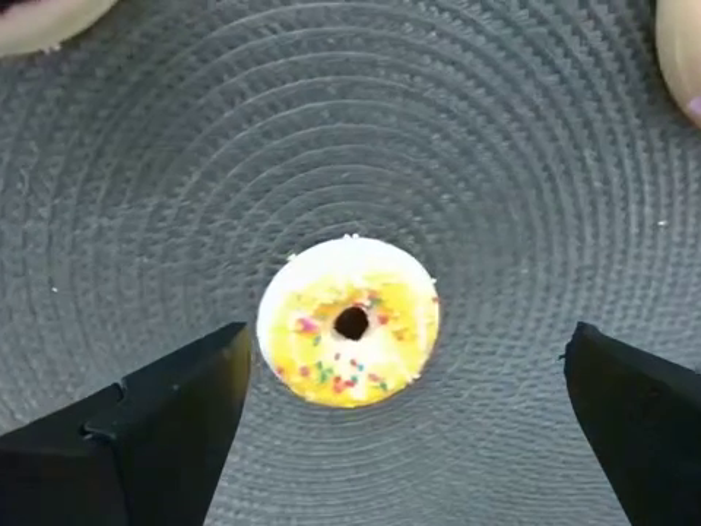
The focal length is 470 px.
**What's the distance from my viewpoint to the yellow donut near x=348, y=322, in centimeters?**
12.0 cm

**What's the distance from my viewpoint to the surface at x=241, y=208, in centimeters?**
12.8 cm

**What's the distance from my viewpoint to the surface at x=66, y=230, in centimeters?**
12.3 cm

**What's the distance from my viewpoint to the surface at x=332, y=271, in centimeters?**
11.4 cm

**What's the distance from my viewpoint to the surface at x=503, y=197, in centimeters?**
14.1 cm

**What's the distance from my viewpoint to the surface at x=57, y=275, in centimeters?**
12.6 cm

